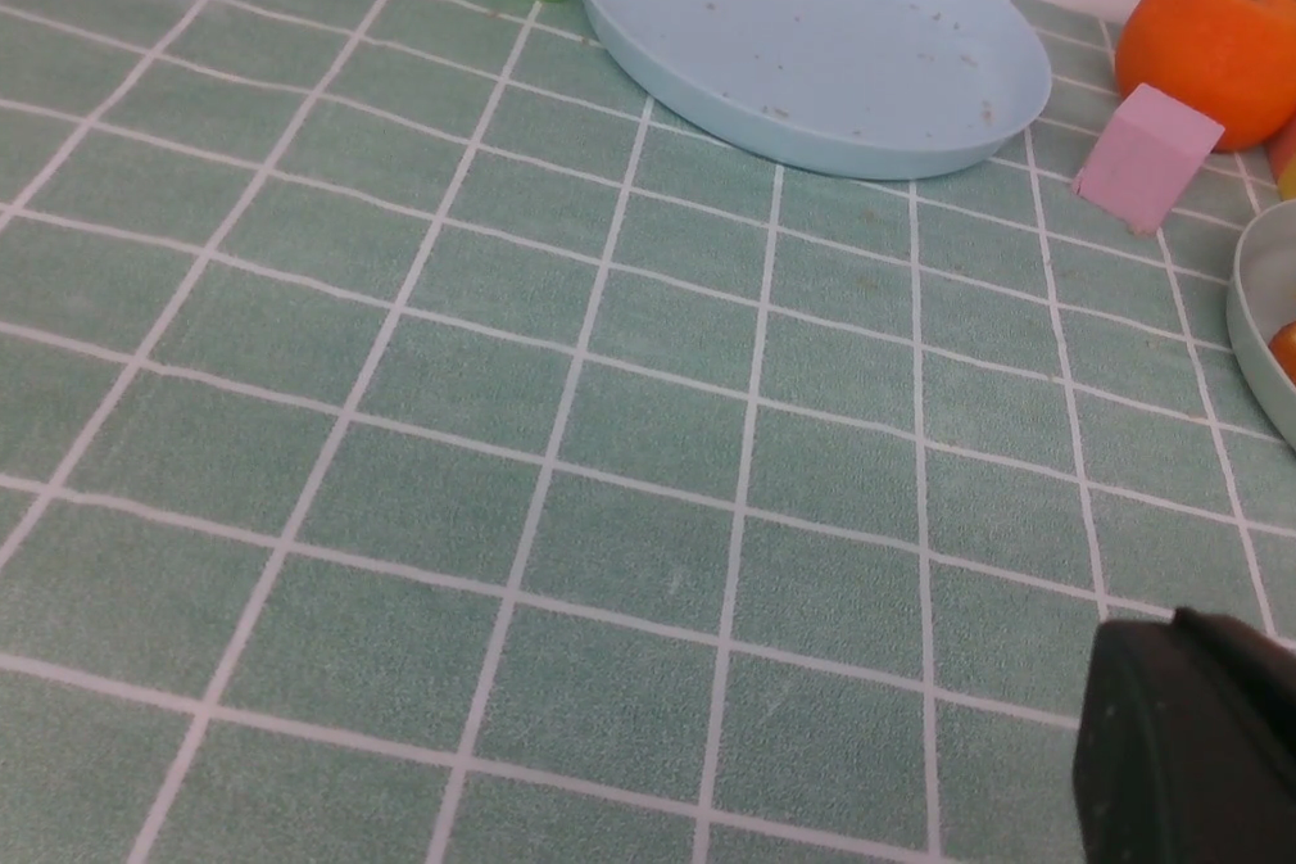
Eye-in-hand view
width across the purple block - 35 millimetres
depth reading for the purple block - 409 millimetres
